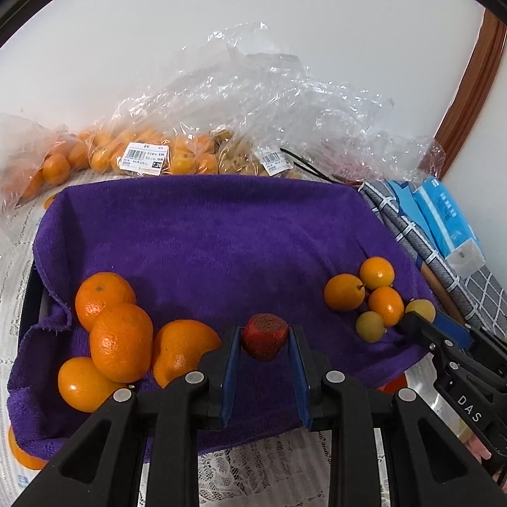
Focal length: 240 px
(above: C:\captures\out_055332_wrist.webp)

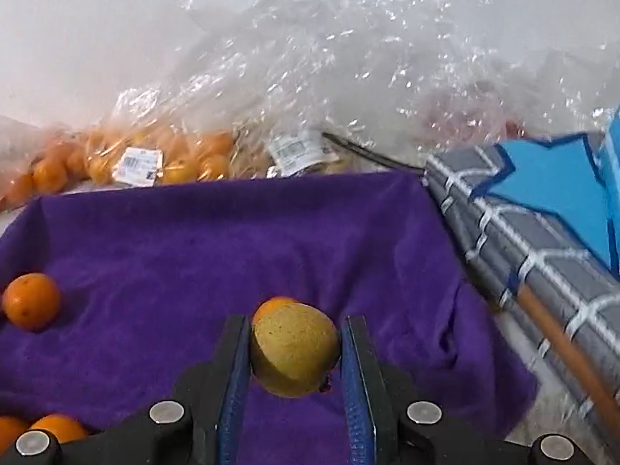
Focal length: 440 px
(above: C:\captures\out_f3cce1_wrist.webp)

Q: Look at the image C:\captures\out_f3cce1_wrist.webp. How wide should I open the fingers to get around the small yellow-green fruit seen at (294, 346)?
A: 2.3 cm.
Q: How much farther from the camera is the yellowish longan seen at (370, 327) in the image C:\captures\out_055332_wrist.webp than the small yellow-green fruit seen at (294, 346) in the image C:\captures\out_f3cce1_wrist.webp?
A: 6.6 cm.
